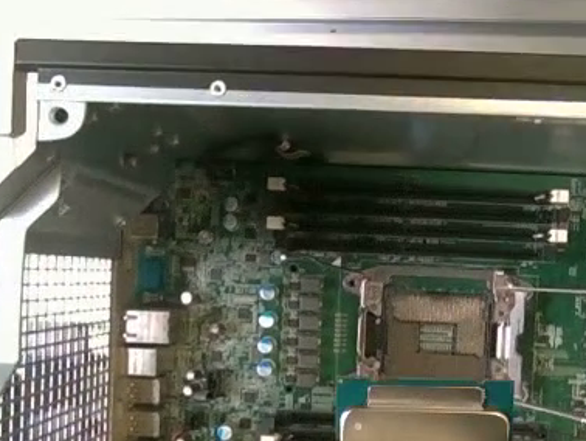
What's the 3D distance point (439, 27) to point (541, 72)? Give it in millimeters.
The distance is about 174 mm.
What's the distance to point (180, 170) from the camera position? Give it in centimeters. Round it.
36 cm.
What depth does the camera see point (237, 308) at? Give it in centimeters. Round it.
About 34 cm.
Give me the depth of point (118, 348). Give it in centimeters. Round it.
I'd say 32 cm.
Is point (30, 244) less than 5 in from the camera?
No
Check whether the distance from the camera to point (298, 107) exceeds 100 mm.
Yes
